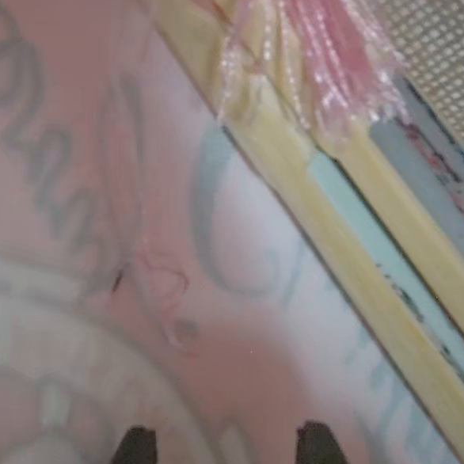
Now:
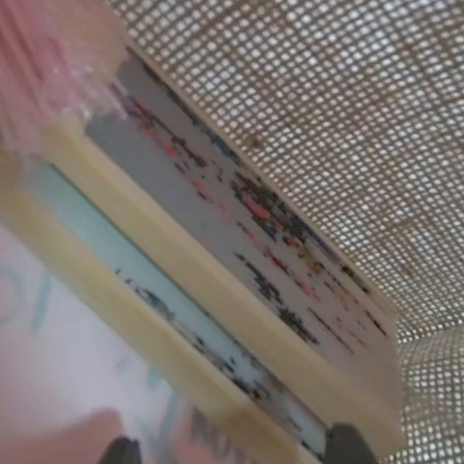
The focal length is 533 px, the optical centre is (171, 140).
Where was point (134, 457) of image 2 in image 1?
on the gripper
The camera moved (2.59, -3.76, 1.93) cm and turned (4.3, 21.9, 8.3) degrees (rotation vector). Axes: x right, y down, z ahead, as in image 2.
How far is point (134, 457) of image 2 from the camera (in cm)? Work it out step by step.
Same point in image 1: it moves with the camera, so can't triangulate
Depth by eye: about 8.5 cm
